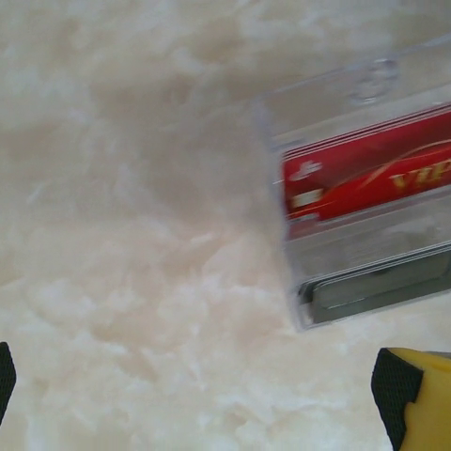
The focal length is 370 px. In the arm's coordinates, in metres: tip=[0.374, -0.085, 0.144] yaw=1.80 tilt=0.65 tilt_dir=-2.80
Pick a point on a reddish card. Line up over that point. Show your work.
Reddish card: at (388, 162)
Where the gripper would land: (208, 326)
Error right in the image ~ 0.074 m
Error up in the image ~ 0.070 m
Image right, in the arm's axes = (cos(yaw), sin(yaw)) = (cos(1.80), sin(1.80)) = (-0.227, 0.974)
Image up, in the arm's axes = (-sin(yaw), cos(yaw)) = (-0.974, -0.227)
Move = error right * image right + error up * image up = 0.074 * (-0.227, 0.974) + 0.070 * (-0.974, -0.227) = (-0.085, 0.056) m
New position = tip + move = (0.374, -0.085) + (-0.085, 0.056) = (0.289, -0.029) m
Length of the move = sqrt((-0.085)**2 + 0.056**2) = 0.102 m
Lined up before moving (within 0.02 m)? 0.102 >= 0.02, so no
